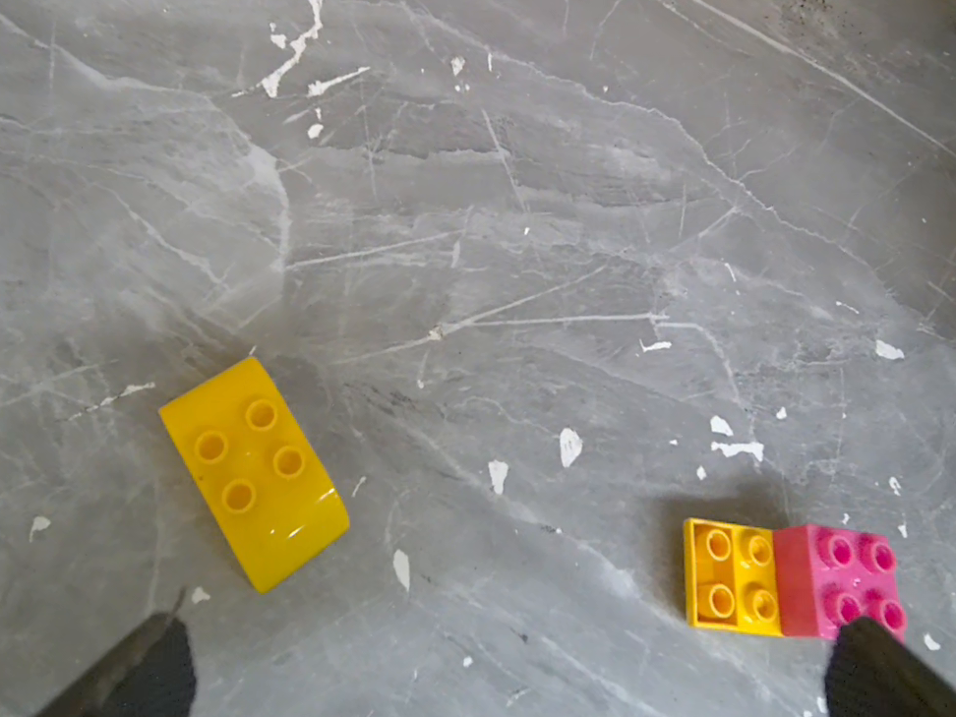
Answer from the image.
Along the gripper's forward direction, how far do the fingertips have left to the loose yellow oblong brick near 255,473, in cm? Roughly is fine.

9 cm.

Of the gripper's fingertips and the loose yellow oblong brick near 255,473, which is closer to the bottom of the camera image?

The gripper's fingertips.

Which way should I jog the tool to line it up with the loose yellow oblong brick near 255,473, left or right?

Left.

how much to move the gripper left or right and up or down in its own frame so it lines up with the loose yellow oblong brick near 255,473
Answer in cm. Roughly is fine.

Left by 7 cm; down by 5 cm.

